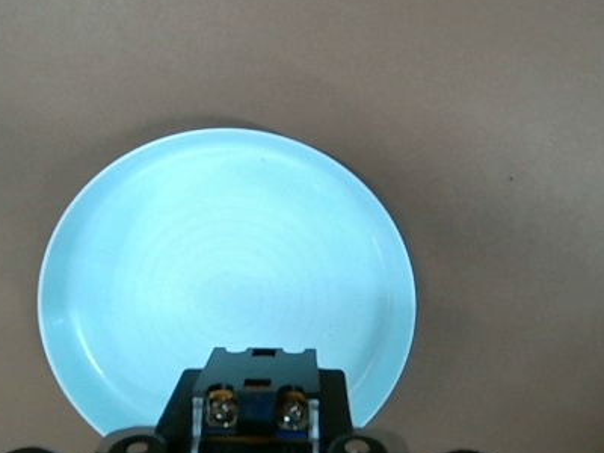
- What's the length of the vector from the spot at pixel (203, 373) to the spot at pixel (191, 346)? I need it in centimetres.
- 16.8 cm.
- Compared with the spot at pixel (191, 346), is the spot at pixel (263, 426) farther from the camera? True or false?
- False.
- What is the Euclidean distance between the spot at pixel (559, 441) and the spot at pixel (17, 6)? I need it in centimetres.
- 37.0 cm.
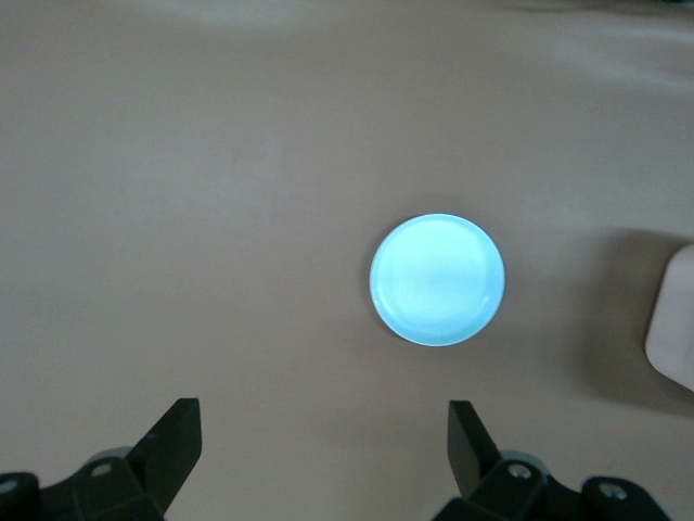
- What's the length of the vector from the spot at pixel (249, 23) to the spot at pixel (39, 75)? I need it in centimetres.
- 30.2 cm.
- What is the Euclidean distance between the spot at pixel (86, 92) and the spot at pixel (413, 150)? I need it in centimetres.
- 46.4 cm.
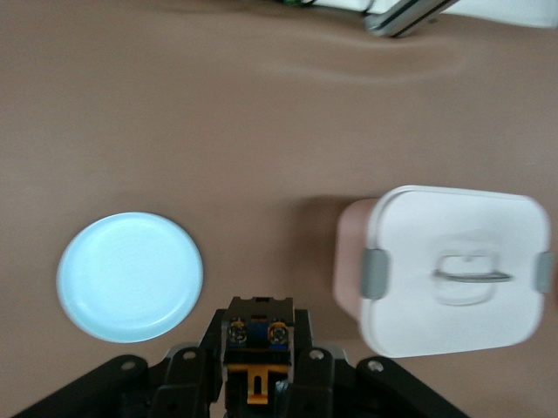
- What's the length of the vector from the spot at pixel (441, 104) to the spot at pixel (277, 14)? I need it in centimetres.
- 34.3 cm.
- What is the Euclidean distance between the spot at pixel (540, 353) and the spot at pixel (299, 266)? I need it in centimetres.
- 63.8 cm.
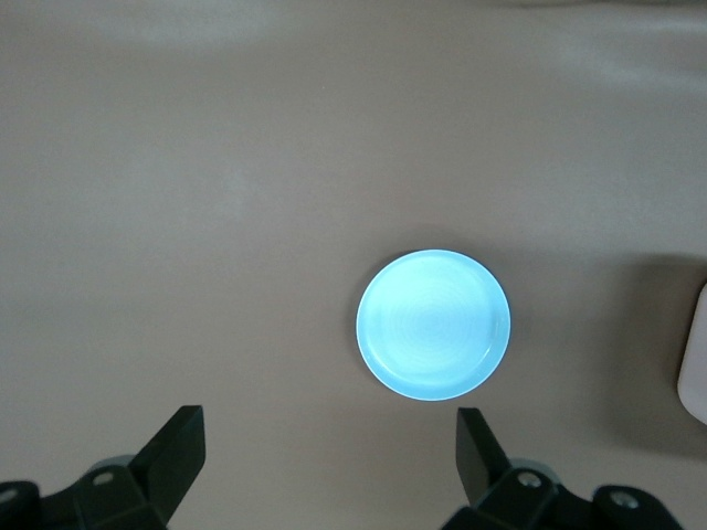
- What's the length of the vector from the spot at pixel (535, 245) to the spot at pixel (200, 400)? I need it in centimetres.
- 46.3 cm.
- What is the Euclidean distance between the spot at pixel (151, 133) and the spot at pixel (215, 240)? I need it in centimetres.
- 14.8 cm.
